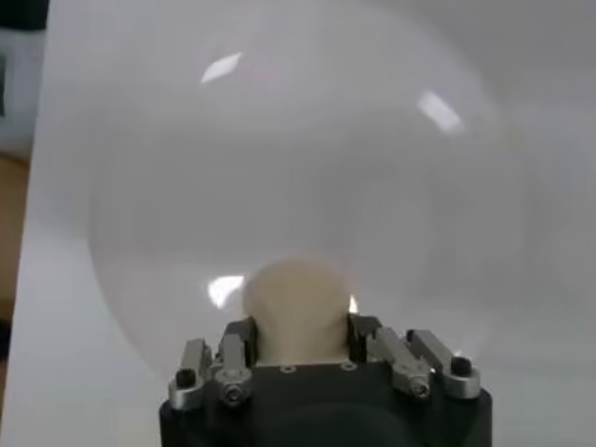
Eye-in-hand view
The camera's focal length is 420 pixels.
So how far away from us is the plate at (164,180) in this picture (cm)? Depth: 31.4 cm.
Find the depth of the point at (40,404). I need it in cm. Approximately 31.0 cm.
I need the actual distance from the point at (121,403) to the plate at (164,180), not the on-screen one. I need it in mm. The distance is about 175 mm.
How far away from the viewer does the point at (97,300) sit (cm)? 31.3 cm from the camera.
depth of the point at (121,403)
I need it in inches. It's 12.4 in away.
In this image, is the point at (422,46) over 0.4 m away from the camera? No
